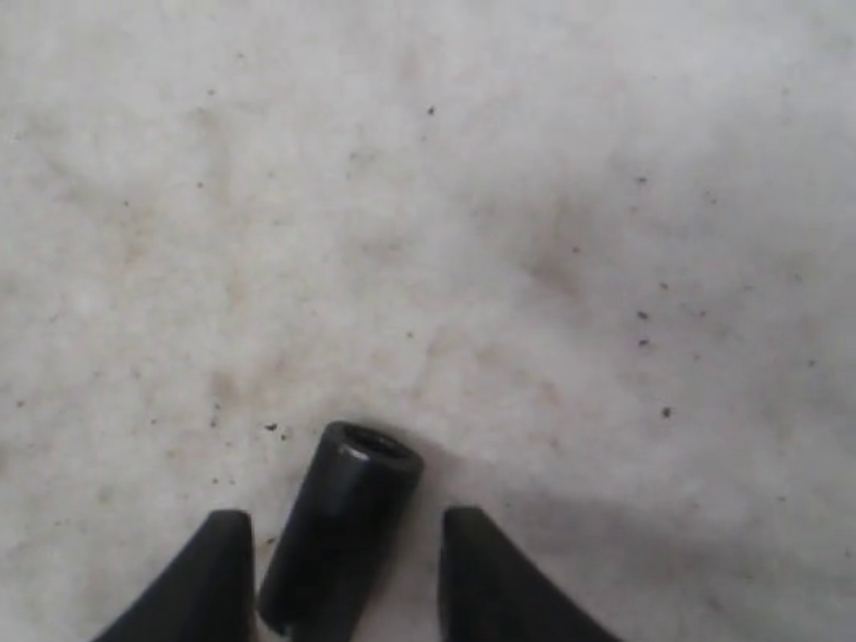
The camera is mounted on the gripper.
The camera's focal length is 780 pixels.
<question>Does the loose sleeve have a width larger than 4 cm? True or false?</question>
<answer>false</answer>
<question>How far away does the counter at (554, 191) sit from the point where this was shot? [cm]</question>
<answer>~13.0 cm</answer>
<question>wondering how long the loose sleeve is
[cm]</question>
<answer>~3.7 cm</answer>
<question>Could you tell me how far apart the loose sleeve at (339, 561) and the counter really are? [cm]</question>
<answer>~7.0 cm</answer>
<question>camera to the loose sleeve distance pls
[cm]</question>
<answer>~12.7 cm</answer>
